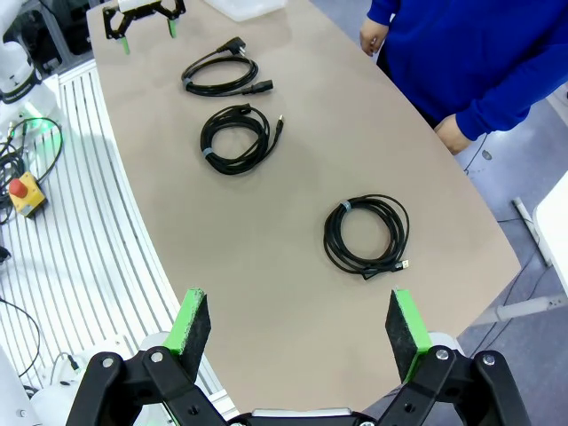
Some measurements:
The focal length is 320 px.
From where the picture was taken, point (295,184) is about 0.543 meters away.
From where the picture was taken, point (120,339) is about 0.535 meters away.
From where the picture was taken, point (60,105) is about 0.729 meters away.
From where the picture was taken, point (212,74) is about 0.618 meters away.
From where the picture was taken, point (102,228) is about 0.623 meters away.
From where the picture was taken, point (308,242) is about 0.508 meters away.
